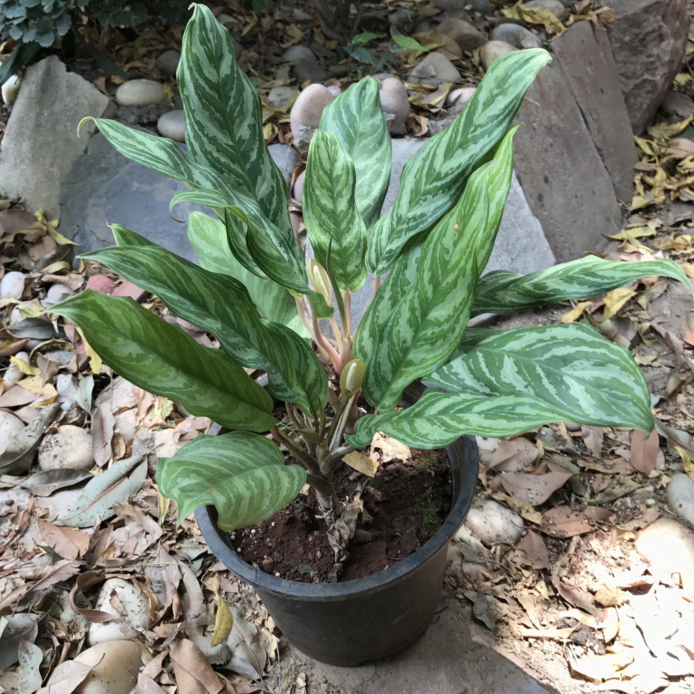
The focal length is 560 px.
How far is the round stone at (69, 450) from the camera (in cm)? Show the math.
Edge pixels: (38, 450), (92, 449)
Real size ~ 12.5 cm
Size in pixels = sqrt((92 - 38)**2 + (450 - 449)**2) = 54 px
Depth = focal length * real size / size in pixels = 560 * 12.5 / 54 = 129.6 cm
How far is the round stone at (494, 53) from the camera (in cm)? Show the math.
Edge pixels: (483, 67), (515, 47)
Real size ~ 12.7 cm
Size in pixels = sqrt((515 - 483)**2 + (67 - 47)**2) = 38 px
Depth = focal length * real size / size in pixels = 560 * 12.7 / 38 = 187.2 cm
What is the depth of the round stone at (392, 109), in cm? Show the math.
Edge pixels: (389, 76), (402, 135)
Real size ~ 17.7 cm
Size in pixels = sqrt((402 - 389)**2 + (135 - 76)**2) = 60 px
Depth = focal length * real size / size in pixels = 560 * 17.7 / 60 = 165.2 cm
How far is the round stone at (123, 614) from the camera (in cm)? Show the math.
Edge pixels: (117, 578), (117, 640)
Real size ~ 11.6 cm
Size in pixels = 640 - 578 = 62 px
Depth = focal length * real size / size in pixels = 560 * 11.6 / 62 = 104.8 cm
